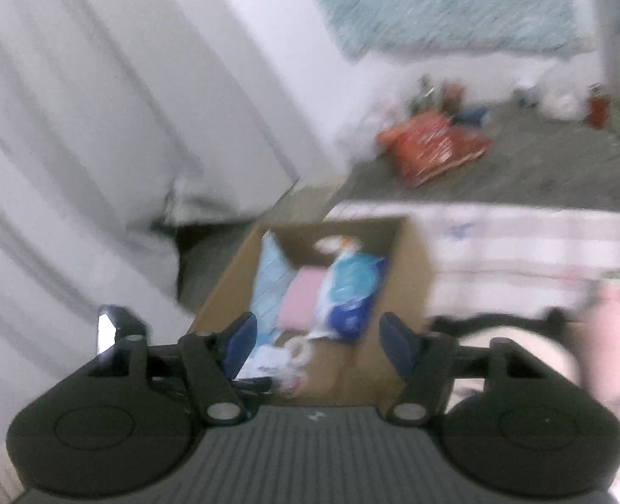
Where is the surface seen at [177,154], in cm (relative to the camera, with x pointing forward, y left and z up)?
(142.7, 66.3, 48.2)

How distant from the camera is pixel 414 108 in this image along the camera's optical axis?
1.433 m

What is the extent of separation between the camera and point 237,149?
1.478m

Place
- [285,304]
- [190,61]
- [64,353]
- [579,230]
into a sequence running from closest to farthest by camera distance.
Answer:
[579,230], [285,304], [64,353], [190,61]

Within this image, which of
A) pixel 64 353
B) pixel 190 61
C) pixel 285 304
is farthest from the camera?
pixel 190 61

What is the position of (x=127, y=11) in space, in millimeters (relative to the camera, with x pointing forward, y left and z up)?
(925, 838, 1082)

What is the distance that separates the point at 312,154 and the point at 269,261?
1125 millimetres

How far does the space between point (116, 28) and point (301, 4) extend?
0.909 m

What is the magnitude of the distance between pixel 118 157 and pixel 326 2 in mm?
1297

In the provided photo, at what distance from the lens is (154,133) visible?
4.158ft

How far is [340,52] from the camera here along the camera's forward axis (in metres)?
1.476

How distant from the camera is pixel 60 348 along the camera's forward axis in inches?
36.22

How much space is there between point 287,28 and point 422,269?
1.349m

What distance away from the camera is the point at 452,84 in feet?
4.460

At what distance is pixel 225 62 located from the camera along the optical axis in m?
1.235

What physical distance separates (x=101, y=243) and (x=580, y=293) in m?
1.401

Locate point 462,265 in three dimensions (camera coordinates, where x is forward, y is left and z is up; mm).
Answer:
(395, -208, -19)

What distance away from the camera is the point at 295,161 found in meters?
1.593

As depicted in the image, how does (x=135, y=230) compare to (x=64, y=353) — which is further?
(x=135, y=230)

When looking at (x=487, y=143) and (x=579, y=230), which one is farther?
(x=487, y=143)

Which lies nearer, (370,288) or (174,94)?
(370,288)

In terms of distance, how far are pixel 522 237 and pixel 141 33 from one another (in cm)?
157.0

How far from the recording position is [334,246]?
0.465 m
